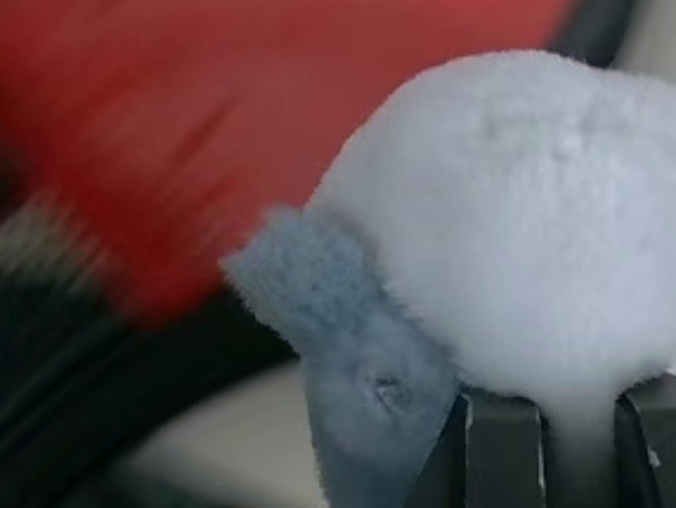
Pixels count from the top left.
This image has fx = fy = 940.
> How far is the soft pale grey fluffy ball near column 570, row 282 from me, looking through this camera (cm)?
approx. 8.5 cm
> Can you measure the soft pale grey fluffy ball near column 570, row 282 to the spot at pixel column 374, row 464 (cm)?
approx. 2.9 cm
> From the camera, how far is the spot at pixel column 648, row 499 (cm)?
approx. 6.9 cm
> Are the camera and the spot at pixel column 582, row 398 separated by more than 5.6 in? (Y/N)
N
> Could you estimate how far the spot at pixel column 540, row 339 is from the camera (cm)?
approx. 8.5 cm
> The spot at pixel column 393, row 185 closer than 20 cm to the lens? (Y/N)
Y
